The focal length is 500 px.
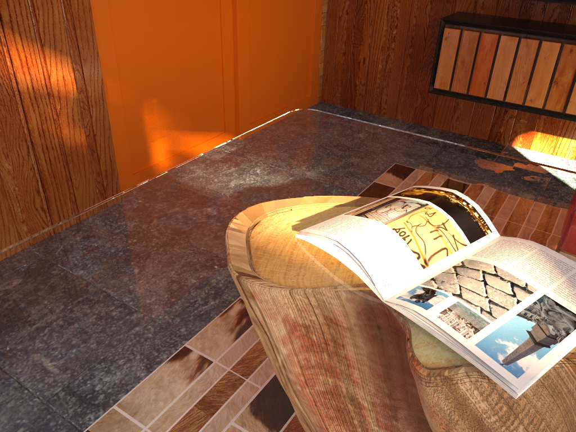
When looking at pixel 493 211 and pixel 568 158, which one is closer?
pixel 493 211

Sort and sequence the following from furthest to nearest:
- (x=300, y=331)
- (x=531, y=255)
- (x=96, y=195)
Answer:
(x=96, y=195) → (x=531, y=255) → (x=300, y=331)

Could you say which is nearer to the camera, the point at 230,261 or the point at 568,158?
the point at 230,261

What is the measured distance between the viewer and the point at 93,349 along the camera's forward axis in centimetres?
63

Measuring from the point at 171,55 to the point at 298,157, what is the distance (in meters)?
1.39

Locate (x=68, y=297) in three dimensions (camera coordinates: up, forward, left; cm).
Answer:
(-12, 72, 32)

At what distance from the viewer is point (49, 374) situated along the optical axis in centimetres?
60

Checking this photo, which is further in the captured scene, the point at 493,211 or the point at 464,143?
the point at 464,143

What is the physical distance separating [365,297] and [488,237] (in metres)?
0.29

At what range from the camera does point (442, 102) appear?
305cm

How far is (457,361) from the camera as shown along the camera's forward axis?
25.0 inches

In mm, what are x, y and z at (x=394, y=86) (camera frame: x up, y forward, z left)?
(822, 3178, -679)

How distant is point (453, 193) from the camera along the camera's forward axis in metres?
0.92

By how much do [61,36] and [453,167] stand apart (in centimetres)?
142

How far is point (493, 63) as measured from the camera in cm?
253

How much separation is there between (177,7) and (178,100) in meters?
0.42

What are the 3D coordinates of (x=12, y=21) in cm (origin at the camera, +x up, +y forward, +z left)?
(62, 160, 88)

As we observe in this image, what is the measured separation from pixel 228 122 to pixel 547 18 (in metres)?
1.75

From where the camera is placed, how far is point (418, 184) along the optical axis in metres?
1.06

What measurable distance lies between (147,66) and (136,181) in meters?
0.52

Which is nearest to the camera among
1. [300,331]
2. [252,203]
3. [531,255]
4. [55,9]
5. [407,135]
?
[300,331]

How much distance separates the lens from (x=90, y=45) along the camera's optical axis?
6.09 feet

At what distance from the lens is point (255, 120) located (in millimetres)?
2938
